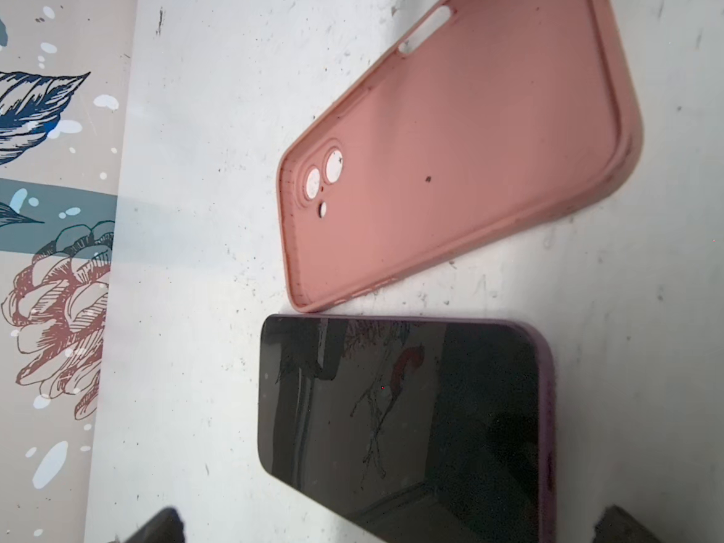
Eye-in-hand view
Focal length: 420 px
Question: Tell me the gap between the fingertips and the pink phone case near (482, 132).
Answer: 10.7 cm.

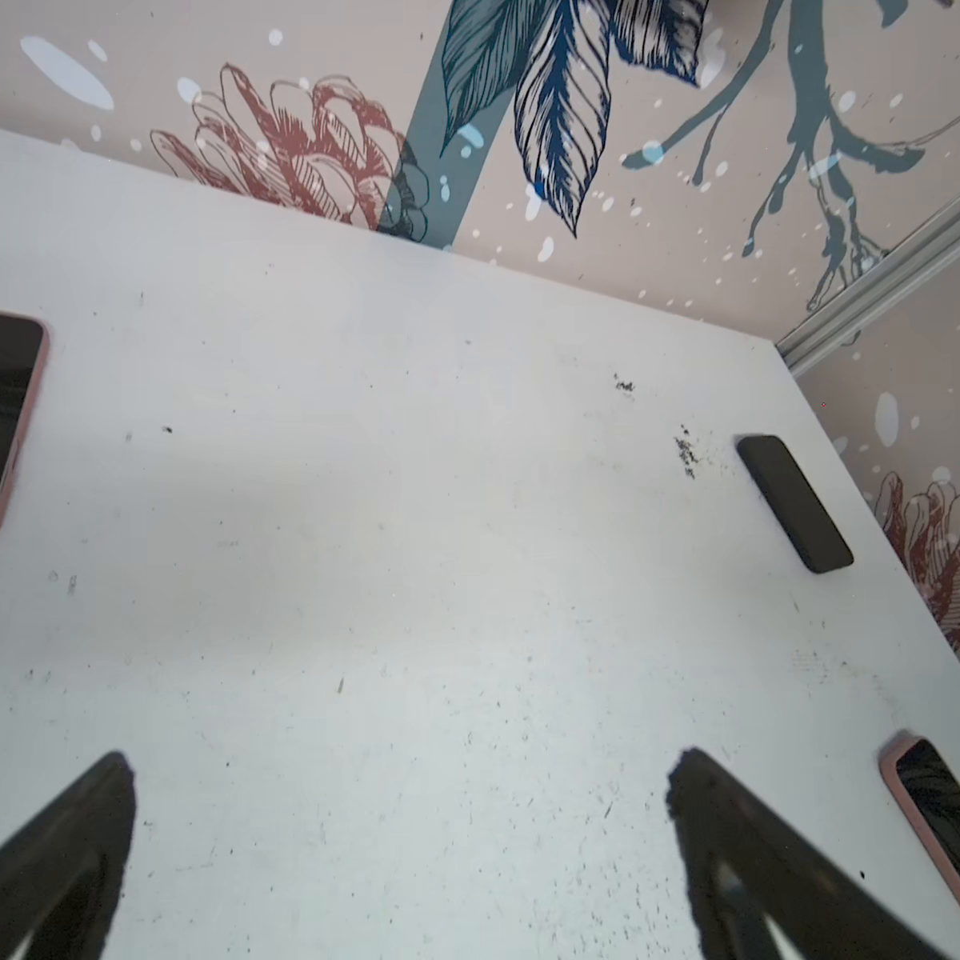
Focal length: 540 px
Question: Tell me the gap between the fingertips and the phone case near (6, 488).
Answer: 30.4 cm.

